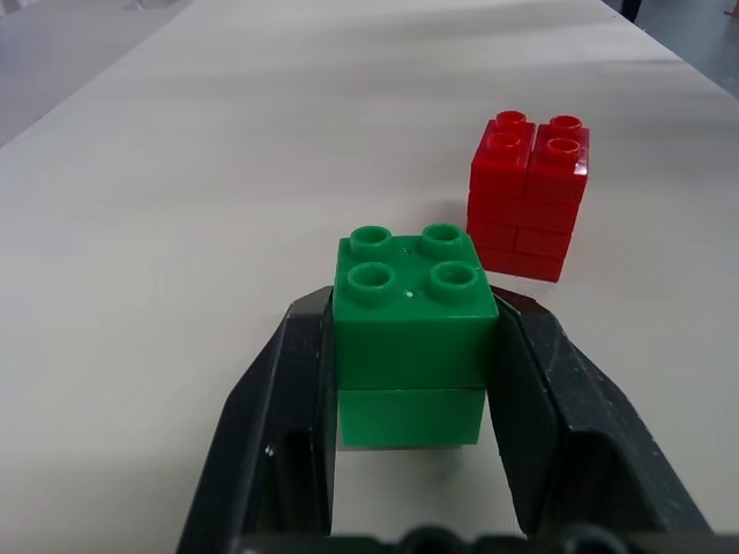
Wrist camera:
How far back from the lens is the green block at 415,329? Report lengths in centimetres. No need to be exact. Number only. 8
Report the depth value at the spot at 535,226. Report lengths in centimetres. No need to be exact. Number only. 13
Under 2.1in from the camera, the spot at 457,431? No
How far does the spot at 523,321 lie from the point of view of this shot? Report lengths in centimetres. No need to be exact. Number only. 8
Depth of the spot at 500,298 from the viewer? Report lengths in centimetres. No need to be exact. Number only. 9
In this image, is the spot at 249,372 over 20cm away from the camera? No
